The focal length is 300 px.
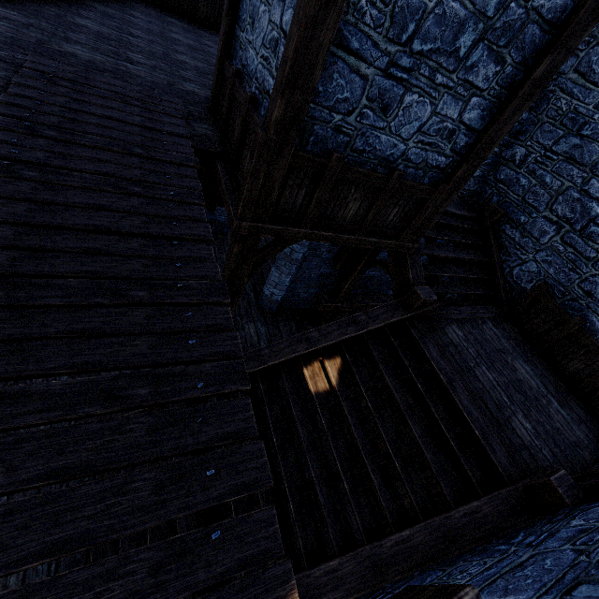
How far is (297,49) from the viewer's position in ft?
8.73

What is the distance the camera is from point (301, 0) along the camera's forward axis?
252cm

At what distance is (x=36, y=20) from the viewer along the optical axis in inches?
219

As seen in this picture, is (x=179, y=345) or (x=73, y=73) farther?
(x=73, y=73)

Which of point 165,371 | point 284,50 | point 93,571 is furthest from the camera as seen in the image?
point 284,50

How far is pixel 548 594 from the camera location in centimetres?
197

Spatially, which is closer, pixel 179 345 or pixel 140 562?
pixel 140 562

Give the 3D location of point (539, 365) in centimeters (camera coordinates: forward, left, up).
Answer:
(618, -495, -136)

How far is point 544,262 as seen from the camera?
6535mm

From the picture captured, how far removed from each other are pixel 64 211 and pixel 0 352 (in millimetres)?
1388

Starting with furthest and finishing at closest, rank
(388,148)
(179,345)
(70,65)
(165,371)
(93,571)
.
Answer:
(70,65), (388,148), (179,345), (165,371), (93,571)

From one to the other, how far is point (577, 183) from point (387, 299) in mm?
4743

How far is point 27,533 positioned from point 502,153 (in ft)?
31.9

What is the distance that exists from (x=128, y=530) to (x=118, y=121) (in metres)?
4.54

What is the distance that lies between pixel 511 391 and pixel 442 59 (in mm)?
5156

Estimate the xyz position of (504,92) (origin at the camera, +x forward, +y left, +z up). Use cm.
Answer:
(378, -258, 261)

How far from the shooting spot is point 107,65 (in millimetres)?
5398

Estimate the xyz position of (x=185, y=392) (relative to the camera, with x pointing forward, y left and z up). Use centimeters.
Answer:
(196, 74, -61)

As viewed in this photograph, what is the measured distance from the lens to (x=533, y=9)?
124 inches

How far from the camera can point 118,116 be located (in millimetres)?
3975

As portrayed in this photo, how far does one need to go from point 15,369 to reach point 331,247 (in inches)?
247

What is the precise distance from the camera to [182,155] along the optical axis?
3.93 meters

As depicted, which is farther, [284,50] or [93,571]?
[284,50]
